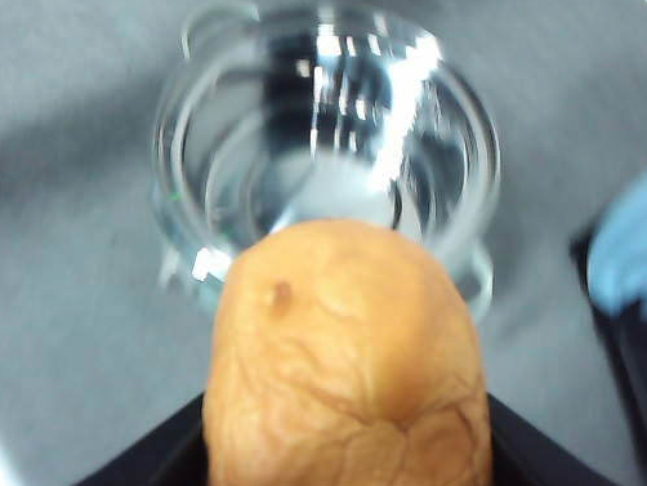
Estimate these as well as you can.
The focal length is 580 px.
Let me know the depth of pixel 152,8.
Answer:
23.9 in.
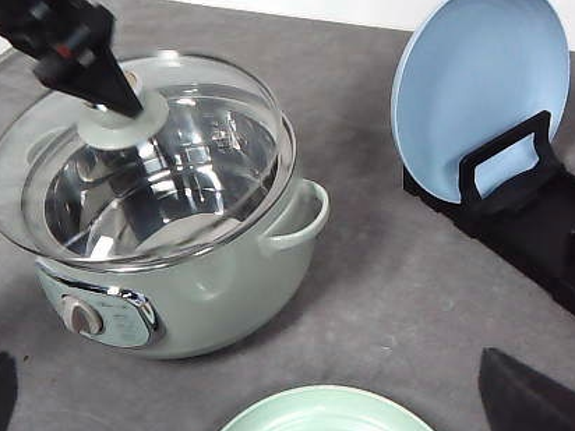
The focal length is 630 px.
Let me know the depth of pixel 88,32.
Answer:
16.4 in.
